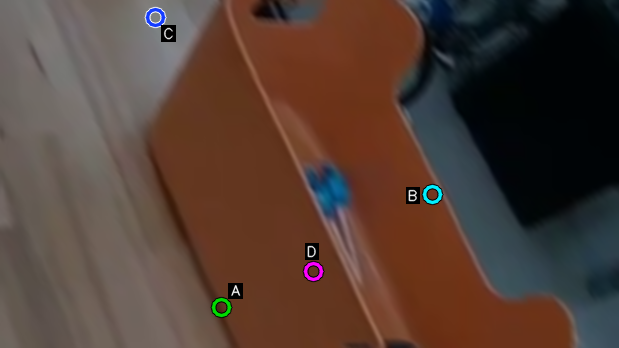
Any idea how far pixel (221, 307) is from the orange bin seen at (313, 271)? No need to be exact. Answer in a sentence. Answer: Pixel (221, 307) and the orange bin seen at (313, 271) sit about 91mm from each other.
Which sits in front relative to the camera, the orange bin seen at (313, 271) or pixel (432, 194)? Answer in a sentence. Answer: Between the orange bin seen at (313, 271) and pixel (432, 194), the one more in the foreground is the orange bin seen at (313, 271).
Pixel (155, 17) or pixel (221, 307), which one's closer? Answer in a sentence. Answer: Between pixel (221, 307) and pixel (155, 17), the one that comes first in depth is pixel (221, 307).
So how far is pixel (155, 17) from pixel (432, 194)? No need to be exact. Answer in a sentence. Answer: The segment joining pixel (155, 17) and pixel (432, 194) has a length of 232mm.
